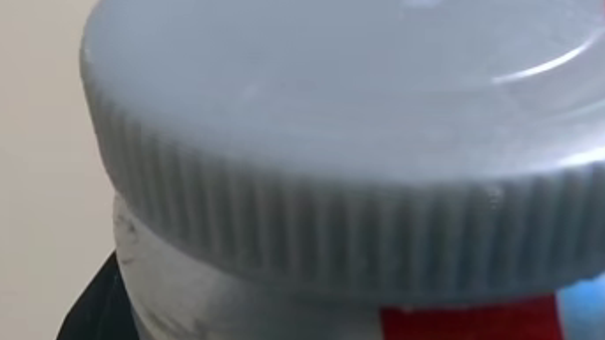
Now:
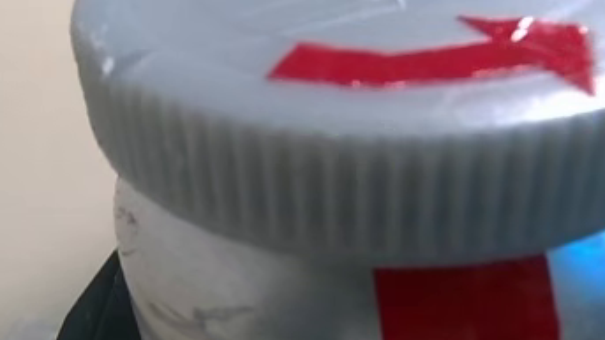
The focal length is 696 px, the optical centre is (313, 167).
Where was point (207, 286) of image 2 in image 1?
moved
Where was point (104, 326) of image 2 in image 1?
on the gripper
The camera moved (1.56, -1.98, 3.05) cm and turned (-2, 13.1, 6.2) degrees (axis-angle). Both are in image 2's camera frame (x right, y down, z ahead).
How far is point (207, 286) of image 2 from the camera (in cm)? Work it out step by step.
Match in image 1: it moved, so can't triangulate
Depth by eye: about 6.7 cm
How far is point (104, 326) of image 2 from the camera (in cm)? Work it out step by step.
Match in image 1: it moves with the camera, so can't triangulate
Depth by eye: about 8.4 cm
